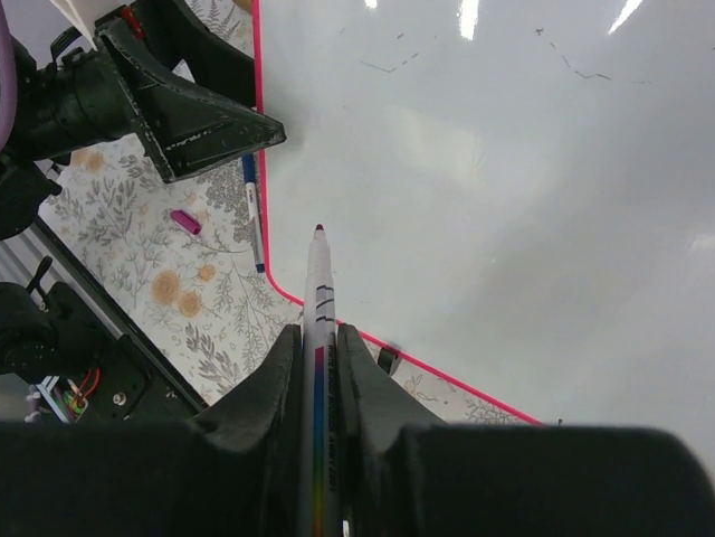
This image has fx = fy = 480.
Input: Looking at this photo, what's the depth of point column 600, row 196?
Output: 26.4 cm
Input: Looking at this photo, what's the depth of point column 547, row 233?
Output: 29.0 cm
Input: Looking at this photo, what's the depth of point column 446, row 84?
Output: 27.6 cm
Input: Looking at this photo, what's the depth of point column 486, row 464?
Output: 3.2 cm
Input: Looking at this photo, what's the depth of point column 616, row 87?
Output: 23.6 cm
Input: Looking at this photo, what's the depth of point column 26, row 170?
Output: 32.0 cm
